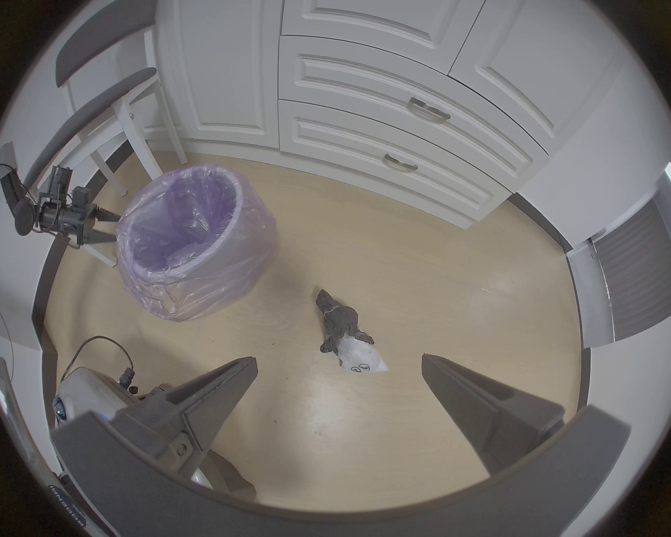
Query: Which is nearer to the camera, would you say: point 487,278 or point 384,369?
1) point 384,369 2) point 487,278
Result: 1
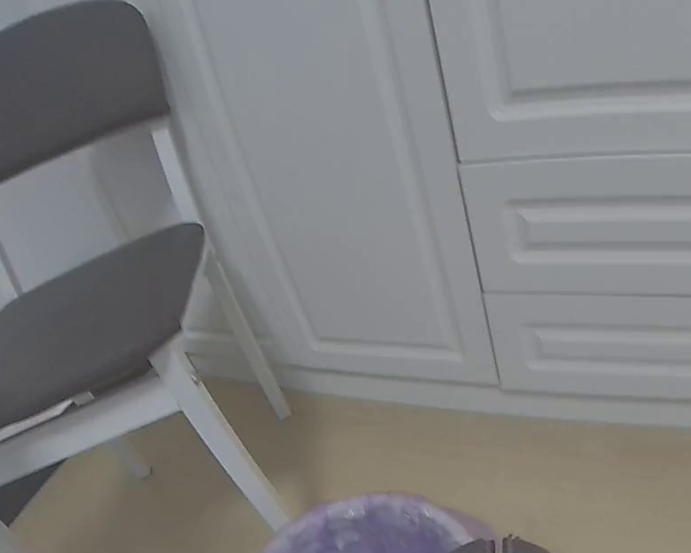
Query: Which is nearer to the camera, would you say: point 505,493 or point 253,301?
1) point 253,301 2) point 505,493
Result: 2
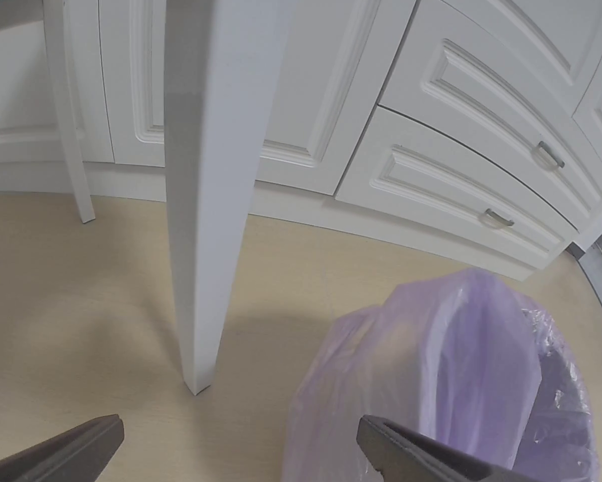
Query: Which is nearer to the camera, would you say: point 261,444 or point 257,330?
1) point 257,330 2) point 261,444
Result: 2
